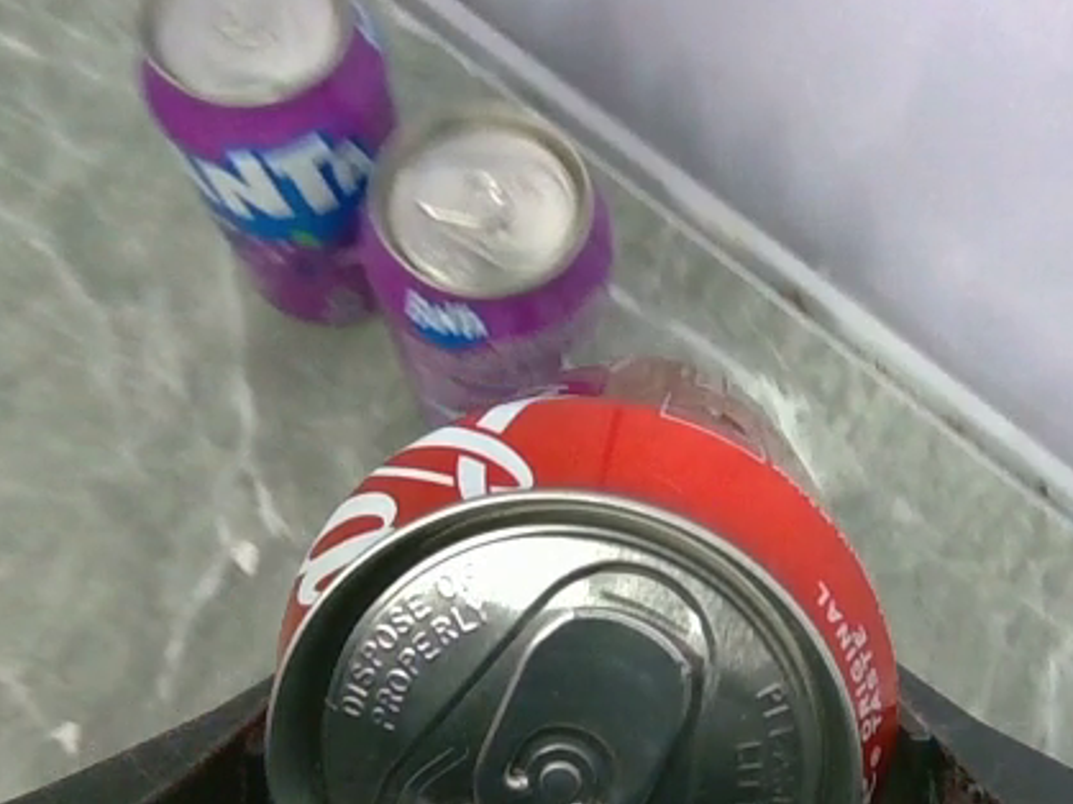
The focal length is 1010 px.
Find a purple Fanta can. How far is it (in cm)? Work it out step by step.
Position in the image: (262, 72)
Opposite edges: (197, 183), (386, 70)
Size in the image = sqrt((386 - 197)**2 + (183 - 70)**2) = 220 px
Actual size ~ 6.1 cm
Distance = focal length * actual size / size in the image = 1010 * 6.1 / 220 = 28.0 cm
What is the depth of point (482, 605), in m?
0.093
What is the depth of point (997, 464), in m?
0.386
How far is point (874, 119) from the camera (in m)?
0.344
